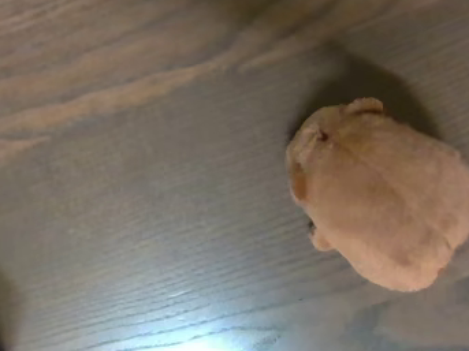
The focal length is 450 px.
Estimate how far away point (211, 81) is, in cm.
30.0
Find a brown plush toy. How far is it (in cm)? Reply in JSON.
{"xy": [382, 182], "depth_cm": 22.0}
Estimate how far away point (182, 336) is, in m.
0.318
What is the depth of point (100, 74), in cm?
30.5
